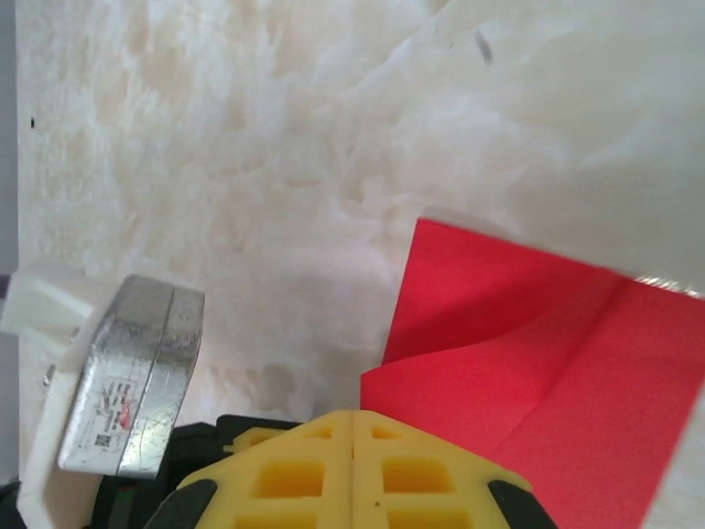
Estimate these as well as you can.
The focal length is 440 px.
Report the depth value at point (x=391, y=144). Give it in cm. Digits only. 17
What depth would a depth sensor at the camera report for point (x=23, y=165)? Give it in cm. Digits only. 51
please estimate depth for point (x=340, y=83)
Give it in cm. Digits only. 19
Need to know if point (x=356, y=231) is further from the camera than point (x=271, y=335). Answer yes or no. No
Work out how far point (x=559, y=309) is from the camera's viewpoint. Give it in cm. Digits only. 13
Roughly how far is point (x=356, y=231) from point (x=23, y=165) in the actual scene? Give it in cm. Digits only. 52
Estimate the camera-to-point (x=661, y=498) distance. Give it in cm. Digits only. 12
